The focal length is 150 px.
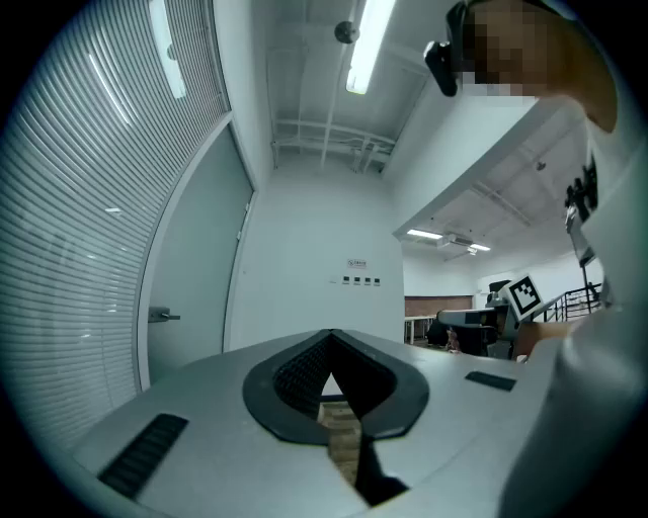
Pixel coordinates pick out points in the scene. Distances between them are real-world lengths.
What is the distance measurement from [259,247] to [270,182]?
105.5 centimetres

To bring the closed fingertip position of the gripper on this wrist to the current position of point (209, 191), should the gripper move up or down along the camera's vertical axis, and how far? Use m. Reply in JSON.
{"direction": "up", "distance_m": 0.509}

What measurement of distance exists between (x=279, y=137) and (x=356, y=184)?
1431mm

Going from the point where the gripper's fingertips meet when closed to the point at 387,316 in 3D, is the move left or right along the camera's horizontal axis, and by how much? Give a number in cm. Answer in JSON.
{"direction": "right", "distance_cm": 73.9}

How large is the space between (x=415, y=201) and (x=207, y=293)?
2.393 metres

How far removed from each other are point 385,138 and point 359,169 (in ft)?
2.315

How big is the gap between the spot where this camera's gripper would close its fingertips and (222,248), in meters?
1.391

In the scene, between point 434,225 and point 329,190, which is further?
point 434,225

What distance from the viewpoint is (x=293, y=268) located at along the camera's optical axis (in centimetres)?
173.4

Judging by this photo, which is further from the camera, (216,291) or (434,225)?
(434,225)

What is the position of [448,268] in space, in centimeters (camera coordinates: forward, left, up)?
(492.2, -456.6, -41.7)

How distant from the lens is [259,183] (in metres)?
1.711

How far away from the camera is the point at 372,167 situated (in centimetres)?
265.9

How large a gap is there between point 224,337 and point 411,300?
15.554 ft

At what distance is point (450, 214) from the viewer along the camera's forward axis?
399.9cm

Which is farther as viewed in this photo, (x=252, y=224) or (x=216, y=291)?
(x=252, y=224)

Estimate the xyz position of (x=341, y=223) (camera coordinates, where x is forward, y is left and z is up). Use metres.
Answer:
(2.071, -0.195, 0.479)

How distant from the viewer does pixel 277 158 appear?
83.32 inches

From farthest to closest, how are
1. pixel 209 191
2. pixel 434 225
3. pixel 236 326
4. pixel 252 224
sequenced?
pixel 434 225 → pixel 252 224 → pixel 236 326 → pixel 209 191

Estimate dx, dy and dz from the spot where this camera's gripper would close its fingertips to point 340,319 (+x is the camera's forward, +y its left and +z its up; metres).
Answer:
(1.548, -0.141, -0.646)

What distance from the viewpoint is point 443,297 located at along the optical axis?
4.549 metres

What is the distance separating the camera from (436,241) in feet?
16.757

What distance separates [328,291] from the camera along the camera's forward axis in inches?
68.19

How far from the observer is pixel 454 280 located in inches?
189.00

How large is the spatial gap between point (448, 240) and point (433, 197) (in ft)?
14.069

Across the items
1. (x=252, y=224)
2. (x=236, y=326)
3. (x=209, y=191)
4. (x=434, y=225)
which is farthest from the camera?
(x=434, y=225)

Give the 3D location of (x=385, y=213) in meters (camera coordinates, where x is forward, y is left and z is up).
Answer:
(2.302, -0.918, 0.698)
